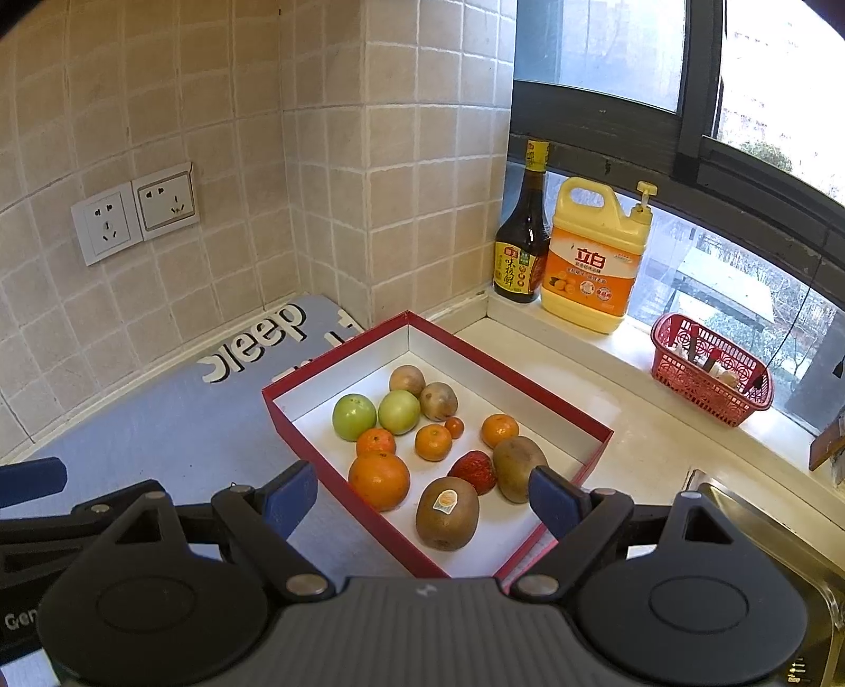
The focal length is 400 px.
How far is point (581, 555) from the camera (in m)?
0.061
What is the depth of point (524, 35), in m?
0.506
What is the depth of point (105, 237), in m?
0.370
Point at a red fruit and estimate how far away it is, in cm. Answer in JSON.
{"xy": [473, 466], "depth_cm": 37.8}
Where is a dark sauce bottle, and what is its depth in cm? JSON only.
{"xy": [523, 237], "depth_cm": 58.2}
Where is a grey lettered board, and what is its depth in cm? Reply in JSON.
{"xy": [198, 430], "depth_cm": 45.7}
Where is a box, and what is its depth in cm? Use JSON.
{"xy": [573, 439], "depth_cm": 41.2}
